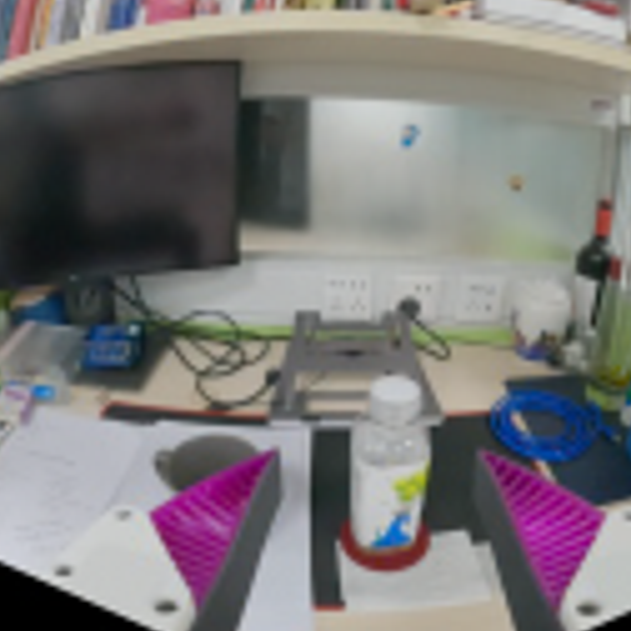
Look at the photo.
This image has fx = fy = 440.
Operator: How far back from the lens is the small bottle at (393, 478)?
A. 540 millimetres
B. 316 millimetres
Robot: B. 316 millimetres
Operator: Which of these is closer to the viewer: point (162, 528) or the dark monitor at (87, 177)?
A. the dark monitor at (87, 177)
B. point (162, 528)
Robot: B. point (162, 528)
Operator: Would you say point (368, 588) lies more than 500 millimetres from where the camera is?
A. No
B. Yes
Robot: A. No
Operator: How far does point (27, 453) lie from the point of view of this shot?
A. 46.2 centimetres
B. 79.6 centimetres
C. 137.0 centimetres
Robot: A. 46.2 centimetres
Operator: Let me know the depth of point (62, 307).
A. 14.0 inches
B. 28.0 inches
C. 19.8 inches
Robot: B. 28.0 inches
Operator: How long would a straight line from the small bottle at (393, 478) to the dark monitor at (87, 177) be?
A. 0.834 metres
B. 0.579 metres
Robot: B. 0.579 metres
